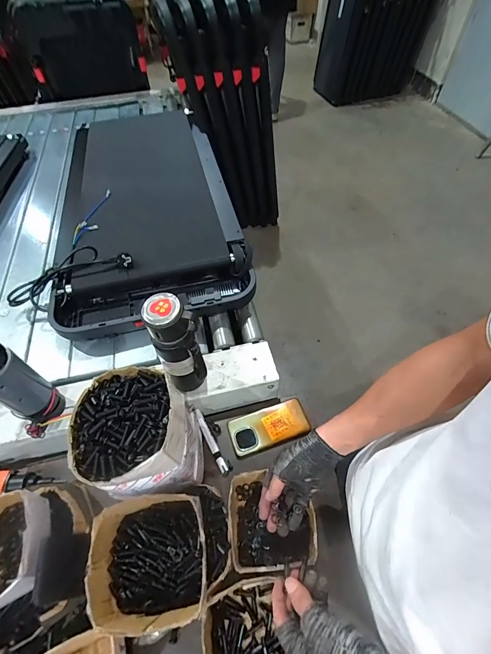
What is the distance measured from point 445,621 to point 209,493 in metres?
0.355

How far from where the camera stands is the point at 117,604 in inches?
17.87

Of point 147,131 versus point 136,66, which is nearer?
point 147,131

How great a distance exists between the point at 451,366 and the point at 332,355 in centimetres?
126.5

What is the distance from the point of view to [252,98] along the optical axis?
54.03 inches

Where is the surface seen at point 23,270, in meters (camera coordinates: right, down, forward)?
(-0.614, -0.157, 0.883)

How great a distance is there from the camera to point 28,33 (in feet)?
4.077

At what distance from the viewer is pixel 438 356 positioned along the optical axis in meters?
0.413

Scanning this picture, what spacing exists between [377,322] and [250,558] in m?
1.414

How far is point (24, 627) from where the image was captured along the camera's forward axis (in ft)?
1.548

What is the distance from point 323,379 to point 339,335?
0.293 m

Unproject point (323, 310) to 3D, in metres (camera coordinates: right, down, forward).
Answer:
(0.410, -0.085, 1.671)

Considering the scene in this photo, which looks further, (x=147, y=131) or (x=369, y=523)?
(x=147, y=131)

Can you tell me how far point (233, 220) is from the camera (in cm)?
86.7

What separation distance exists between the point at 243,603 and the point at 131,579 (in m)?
0.190

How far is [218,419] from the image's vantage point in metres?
0.692

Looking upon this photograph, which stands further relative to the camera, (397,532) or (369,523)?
(369,523)

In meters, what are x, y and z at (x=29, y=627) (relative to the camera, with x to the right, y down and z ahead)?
(-0.320, 0.446, 0.474)

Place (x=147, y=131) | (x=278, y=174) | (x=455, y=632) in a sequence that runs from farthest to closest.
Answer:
(x=278, y=174) → (x=147, y=131) → (x=455, y=632)

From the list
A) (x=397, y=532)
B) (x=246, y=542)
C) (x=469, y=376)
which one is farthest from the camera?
(x=246, y=542)

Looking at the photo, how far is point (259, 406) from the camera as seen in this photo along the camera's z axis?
710mm

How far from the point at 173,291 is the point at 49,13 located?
1306 mm

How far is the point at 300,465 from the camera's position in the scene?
1.580 feet
